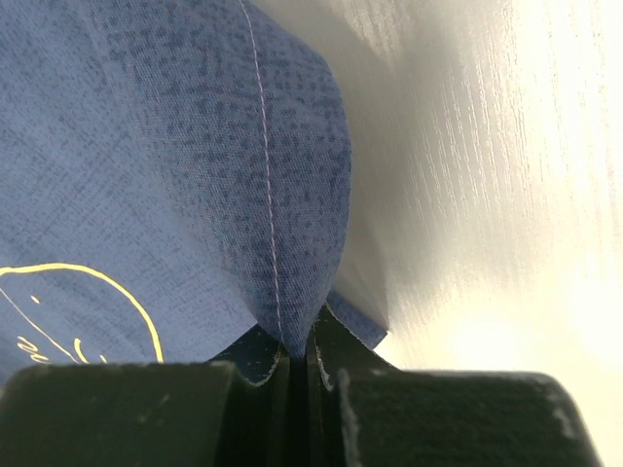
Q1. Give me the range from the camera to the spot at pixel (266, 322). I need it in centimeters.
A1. Around 10.0 cm.

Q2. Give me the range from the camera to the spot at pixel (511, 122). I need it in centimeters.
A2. Around 10.4 cm.

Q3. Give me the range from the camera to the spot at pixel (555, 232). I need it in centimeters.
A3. Around 11.7 cm.

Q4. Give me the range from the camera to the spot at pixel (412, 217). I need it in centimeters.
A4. Around 13.0 cm.

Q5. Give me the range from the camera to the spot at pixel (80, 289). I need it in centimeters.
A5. Around 22.0 cm.

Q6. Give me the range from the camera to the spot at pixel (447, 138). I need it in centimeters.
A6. Around 11.2 cm.

